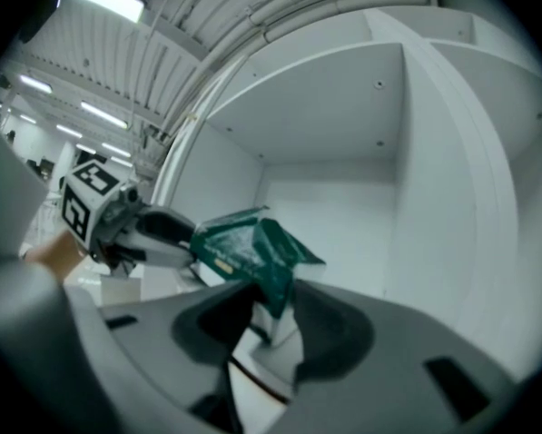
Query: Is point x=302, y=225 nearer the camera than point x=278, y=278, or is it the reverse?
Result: I'd say point x=278, y=278.
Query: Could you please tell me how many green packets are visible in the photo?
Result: Just one
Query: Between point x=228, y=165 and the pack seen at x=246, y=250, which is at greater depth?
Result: Farther: point x=228, y=165
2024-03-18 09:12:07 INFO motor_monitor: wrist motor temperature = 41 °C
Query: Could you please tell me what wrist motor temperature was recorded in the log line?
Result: The recorded wrist motor temperature was 41 °C.
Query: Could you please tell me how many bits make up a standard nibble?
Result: Four bits
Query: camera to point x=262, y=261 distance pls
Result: That's 109 mm.
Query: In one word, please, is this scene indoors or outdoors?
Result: Indoors
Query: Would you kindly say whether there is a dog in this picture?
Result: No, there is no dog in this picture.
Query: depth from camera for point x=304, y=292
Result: Maybe 85 mm.
